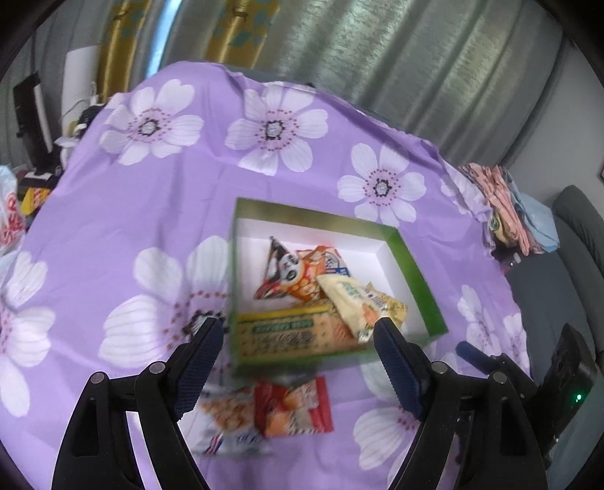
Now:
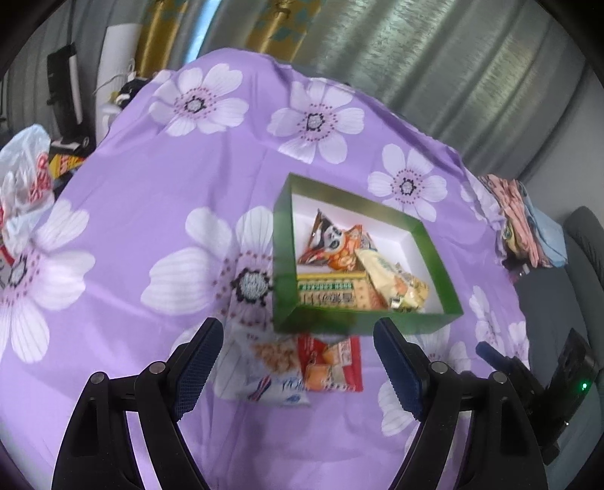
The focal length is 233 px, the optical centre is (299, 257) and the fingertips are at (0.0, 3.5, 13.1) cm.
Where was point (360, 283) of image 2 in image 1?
[322, 317]
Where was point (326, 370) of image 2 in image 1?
[288, 417]
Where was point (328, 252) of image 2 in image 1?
[285, 284]
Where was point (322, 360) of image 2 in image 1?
[283, 407]
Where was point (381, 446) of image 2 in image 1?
[361, 481]
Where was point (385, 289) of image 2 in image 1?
[353, 319]
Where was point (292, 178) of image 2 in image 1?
[241, 202]
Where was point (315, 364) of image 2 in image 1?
[275, 412]
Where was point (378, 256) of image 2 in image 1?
[344, 281]
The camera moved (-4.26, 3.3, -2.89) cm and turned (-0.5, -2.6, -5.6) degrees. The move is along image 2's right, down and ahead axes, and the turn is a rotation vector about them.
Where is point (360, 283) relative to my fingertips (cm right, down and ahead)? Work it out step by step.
Same point in image 1: (322, 317)
Lens distortion: small
Without the rotation = (322, 317) rotated by (0.5, 2.6, 5.6) degrees = (327, 318)
Shift in y = 318 − 283 = 35 px
Pixels from centre = 318 − 257 = 61 px
Depth = (focal length × move down − pixels from centre × move ahead) ÷ shift = (233 × 3.3 − 61 × (-2.89)) ÷ 35 = (768.9 − (-176.29)) ÷ 35 = 945.19 ÷ 35 = 27.0 cm
Right of the camera ≈ 7.3 cm
Down from the camera ≈ 3.0 cm
From the fingertips = (right, down, depth) − fingertips = (7.3, 3.0, 27.0) − (0.0, 3.5, 13.1) = (7.3, -0.5, 13.9) cm
Between the fingers? no
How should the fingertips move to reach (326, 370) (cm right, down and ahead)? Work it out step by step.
Same point in image 1: (288, 417)
Lens distortion: too large to triangulate
Estimated depth ≈ 20.7 cm
Right of the camera ≈ 2.6 cm
Down from the camera ≈ 11.0 cm
From the fingertips = (right, down, depth) − fingertips = (2.6, 11.0, 20.7) − (0.0, 3.5, 13.1) = (2.6, 7.5, 7.6) cm
Between the fingers? no
